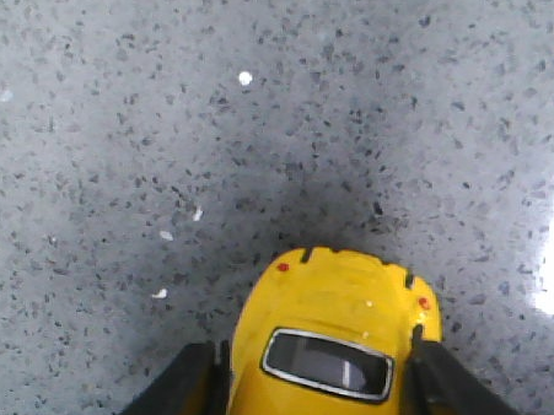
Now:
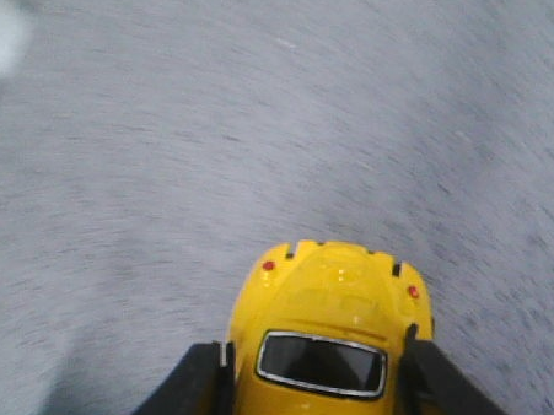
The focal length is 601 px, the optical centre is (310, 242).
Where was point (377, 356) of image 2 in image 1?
moved
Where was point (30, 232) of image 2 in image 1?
out of view
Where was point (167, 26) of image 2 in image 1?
out of view
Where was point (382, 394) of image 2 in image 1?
moved
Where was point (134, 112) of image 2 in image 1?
out of view
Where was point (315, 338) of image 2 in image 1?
moved
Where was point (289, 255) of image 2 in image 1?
moved
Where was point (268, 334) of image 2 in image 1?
moved
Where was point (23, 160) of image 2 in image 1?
out of view
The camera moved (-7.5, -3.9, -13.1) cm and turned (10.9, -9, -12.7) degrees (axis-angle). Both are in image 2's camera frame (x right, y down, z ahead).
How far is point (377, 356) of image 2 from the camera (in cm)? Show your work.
In image 1: it moved, so can't triangulate
Depth ≈ 12.0 cm
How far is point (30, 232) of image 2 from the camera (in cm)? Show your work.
In image 1: out of view, so can't triangulate
Depth ≈ 39.6 cm
